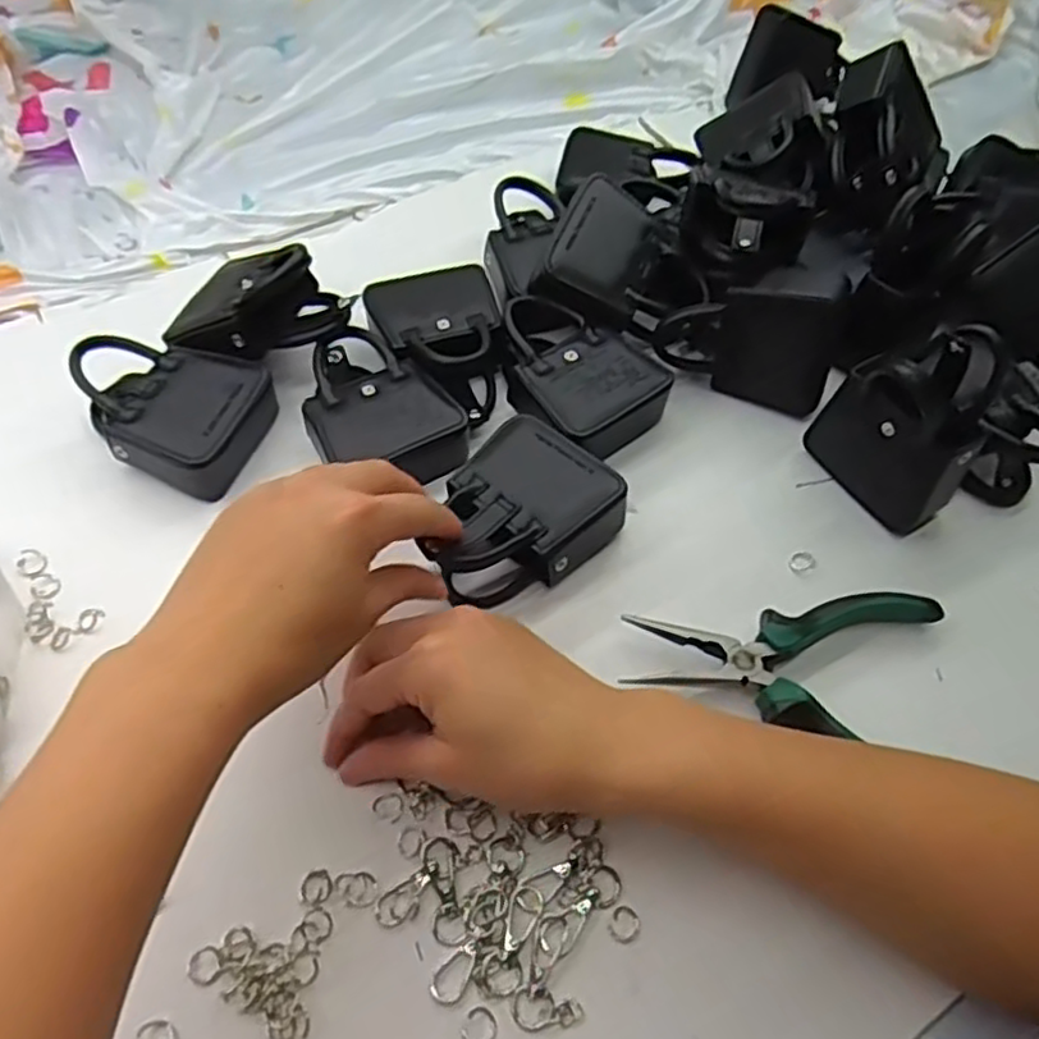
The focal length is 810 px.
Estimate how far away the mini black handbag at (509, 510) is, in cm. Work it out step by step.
Opposite edges: (452, 604), (597, 458)
Actual span ≈ 10.4 cm
Span in the image = √((597 - 452)² + (604 - 458)²) = 206 px
Distance from the camera = focal length × actual span / span in the image = 810 × 10.4 / 206 = 40.9 cm
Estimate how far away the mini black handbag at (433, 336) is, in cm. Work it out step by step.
Opposite edges: (471, 264), (472, 428)
Actual span ≈ 9.6 cm
Span in the image = √((472 - 471)² + (428 - 264)²) = 164 px
Distance from the camera = focal length × actual span / span in the image = 810 × 9.6 / 164 = 47.4 cm
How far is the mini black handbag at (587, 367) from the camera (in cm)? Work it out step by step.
Opposite edges: (503, 318), (664, 409)
Actual span ≈ 10.6 cm
Span in the image = √((664 - 503)² + (409 - 318)²) = 185 px
Distance from the camera = focal length × actual span / span in the image = 810 × 10.6 / 185 = 46.4 cm
